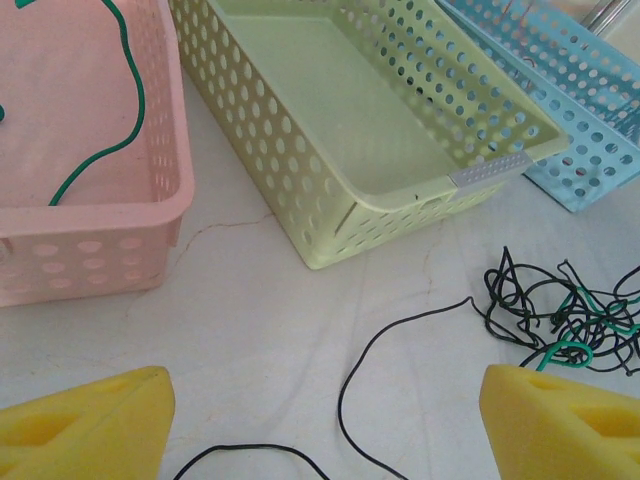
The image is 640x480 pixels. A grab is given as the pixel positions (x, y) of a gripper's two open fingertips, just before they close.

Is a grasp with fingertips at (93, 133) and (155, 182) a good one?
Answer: Yes

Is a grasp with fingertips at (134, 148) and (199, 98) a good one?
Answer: No

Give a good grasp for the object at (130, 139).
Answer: [[86, 175], [159, 124]]

